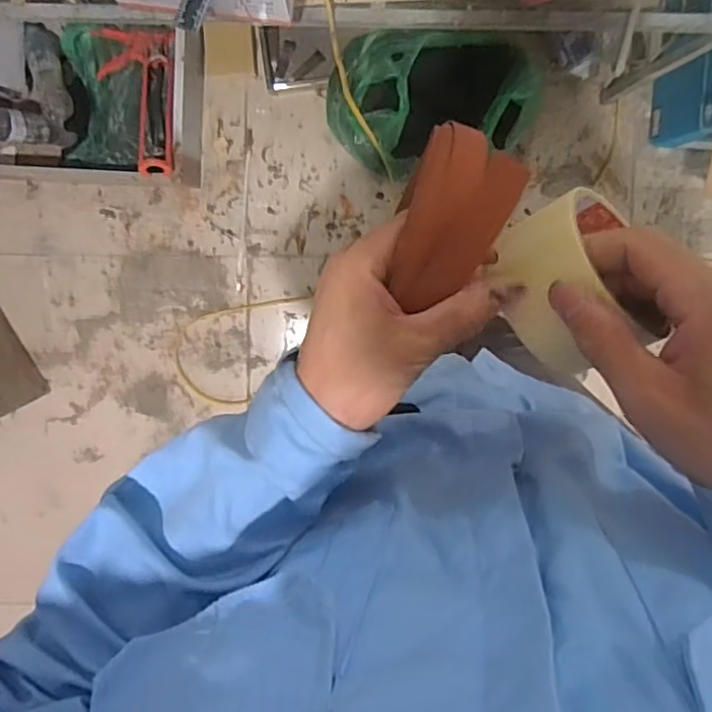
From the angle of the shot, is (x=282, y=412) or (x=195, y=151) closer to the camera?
(x=282, y=412)

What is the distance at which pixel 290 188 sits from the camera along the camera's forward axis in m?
1.30

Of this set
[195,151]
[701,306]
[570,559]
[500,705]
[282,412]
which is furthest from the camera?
[195,151]

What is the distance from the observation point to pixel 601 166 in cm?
128.1

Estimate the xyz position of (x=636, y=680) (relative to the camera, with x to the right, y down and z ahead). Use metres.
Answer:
(0.098, 0.112, 0.240)

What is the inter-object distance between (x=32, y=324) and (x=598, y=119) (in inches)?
49.88

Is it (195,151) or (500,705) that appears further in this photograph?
(195,151)

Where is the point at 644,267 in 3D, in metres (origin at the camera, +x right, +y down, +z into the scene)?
(0.125, -0.040, 0.275)

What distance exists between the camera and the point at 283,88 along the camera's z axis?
49.67 inches

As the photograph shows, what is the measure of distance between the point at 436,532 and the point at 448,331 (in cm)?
10.1

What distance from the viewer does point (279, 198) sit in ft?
4.27

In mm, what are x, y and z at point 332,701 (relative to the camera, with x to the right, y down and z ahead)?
(-9, 118, 233)

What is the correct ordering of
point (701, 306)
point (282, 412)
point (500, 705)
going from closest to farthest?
point (500, 705) < point (701, 306) < point (282, 412)

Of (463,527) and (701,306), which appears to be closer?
(701,306)

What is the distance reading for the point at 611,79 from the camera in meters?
1.25

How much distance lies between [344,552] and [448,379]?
22.8 centimetres

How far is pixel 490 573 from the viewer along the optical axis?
0.29 meters

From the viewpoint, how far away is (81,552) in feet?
1.11

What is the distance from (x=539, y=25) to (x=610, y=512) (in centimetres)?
72.9

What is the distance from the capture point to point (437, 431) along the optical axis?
0.40 m

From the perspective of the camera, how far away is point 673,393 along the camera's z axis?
26.6 centimetres

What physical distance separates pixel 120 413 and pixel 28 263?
381mm

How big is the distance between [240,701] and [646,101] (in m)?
1.34
